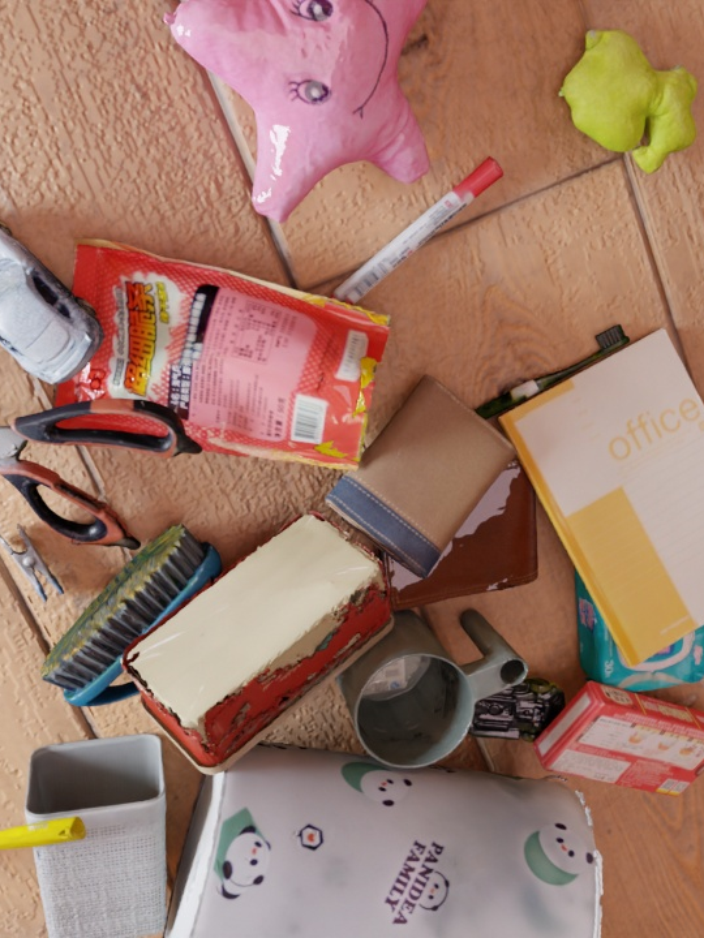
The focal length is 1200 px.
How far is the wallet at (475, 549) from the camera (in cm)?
86.5
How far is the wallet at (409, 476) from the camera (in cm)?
82.4
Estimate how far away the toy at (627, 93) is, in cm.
81.5
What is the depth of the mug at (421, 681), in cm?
84.7
